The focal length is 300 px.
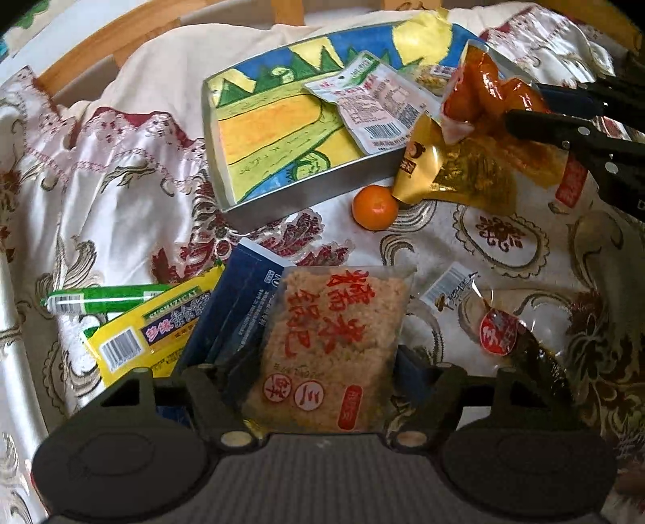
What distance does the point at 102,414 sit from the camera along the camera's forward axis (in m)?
0.06

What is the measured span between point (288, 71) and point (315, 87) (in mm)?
74

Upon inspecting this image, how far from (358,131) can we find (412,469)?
259 millimetres

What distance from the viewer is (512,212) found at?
19.8 centimetres

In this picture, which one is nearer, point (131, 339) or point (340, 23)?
point (131, 339)

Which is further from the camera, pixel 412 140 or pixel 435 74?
pixel 435 74

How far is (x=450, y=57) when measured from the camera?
0.29 meters

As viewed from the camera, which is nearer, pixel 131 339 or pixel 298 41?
pixel 131 339

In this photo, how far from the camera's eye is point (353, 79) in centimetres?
28.9

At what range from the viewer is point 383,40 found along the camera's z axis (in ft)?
1.02

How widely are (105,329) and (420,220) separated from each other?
230 millimetres

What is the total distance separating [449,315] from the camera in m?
0.16

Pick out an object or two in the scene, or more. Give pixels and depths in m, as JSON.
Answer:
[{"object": "blue box", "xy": [238, 307], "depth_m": 0.178}, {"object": "metal tray", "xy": [306, 190], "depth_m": 0.216}, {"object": "rice-cracker packet", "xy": [335, 347], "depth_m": 0.142}]

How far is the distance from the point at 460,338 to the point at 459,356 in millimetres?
10

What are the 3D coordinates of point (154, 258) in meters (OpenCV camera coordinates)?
(-0.133, -0.017, 0.206)

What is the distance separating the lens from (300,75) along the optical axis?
31.3 cm

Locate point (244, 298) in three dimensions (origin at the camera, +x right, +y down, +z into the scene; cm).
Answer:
(-5.1, 1.1, 18.3)

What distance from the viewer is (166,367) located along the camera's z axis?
0.493 ft
